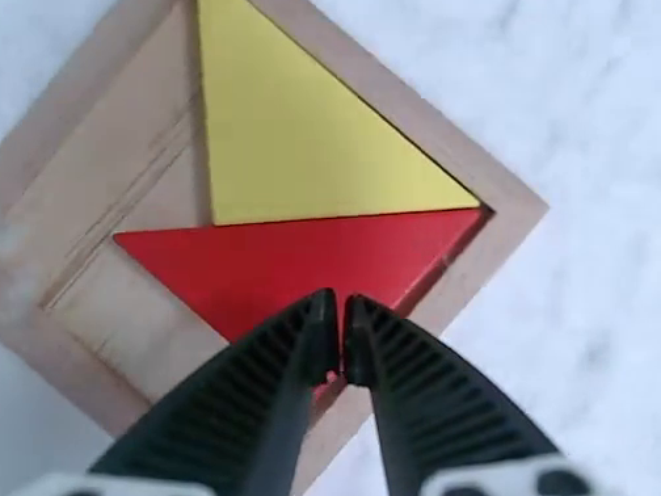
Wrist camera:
Quick one: depth of the red triangle at (293, 261), in inches?
Answer:
7 inches
Looking at this photo, what's the depth of pixel (281, 395), in inches?
Answer:
4 inches
What's the camera depth reading for pixel (617, 146), in inches?
Answer:
7 inches
Which is the more faraway one, pixel (391, 36) or pixel (286, 316)?
Answer:
pixel (391, 36)
camera to pixel (622, 249) distance pls
In inches, please.
Answer:
7 inches
